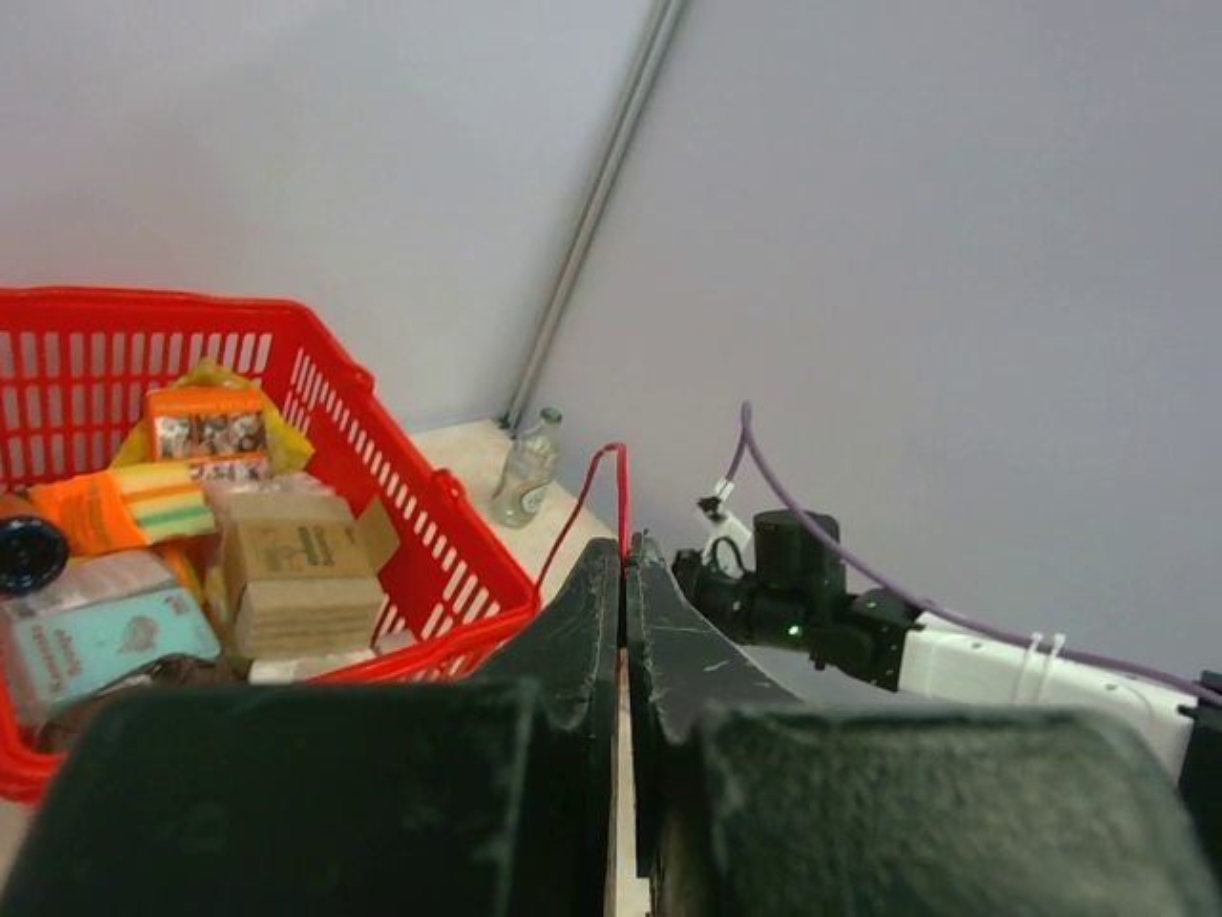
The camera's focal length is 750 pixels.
How much is the distance from the basket at pixel <83, 352> to the box at pixel <302, 562> (cm)? Number only.
Answer: 27.9
distance from camera to the basket at pixel <83, 352> (cm)? Number only.
Answer: 63.7
Any idea how wide the box at pixel <302, 562> is (cm)? Number only.
Answer: 11.6
